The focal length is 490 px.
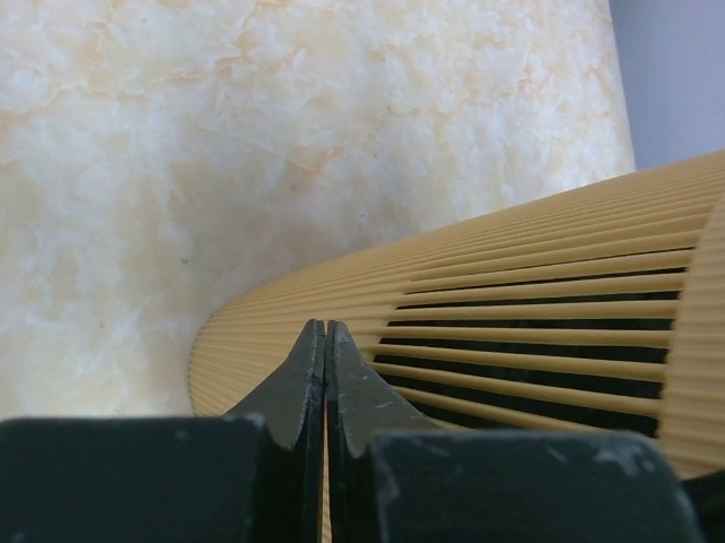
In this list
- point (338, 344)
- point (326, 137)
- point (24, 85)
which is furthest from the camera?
point (326, 137)

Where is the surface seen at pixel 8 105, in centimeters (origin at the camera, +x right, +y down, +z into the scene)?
(-19.7, -9.2, 25.6)

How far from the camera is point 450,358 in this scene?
0.505 feet

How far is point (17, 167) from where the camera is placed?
0.256 metres

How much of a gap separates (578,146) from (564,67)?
3.85 inches

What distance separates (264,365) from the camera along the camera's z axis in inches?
8.92

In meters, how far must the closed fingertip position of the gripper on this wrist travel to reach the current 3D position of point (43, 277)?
0.203

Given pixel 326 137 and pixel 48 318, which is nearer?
pixel 48 318

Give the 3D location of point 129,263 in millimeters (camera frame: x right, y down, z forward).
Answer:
(-143, -5, 290)

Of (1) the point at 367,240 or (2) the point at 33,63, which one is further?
(1) the point at 367,240

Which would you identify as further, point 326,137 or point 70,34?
point 326,137

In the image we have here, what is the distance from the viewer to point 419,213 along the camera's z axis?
17.46 inches

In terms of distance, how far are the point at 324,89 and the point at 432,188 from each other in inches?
5.27

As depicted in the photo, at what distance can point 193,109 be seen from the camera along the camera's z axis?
321mm

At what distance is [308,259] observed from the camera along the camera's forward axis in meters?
0.369

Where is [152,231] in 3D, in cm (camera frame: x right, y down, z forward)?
(-13.3, -2.5, 29.9)

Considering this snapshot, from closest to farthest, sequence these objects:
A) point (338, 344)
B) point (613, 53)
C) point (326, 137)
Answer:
point (338, 344)
point (326, 137)
point (613, 53)

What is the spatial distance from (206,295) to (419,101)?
269 mm

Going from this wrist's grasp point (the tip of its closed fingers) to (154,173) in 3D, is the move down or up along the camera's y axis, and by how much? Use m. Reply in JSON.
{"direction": "up", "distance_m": 0.082}

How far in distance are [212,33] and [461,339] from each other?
29.1 centimetres

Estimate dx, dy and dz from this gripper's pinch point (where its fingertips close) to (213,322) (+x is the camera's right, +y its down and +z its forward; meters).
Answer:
(-0.085, 0.014, 0.160)

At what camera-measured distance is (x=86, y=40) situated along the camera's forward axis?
283 millimetres

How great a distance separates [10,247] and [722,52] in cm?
82.9

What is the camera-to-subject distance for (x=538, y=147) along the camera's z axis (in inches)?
22.25

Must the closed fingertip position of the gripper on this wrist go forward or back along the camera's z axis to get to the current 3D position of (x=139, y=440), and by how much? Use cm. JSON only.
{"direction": "back", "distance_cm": 11.6}

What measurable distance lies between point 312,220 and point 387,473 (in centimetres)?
34.7

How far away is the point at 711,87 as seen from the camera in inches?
27.00
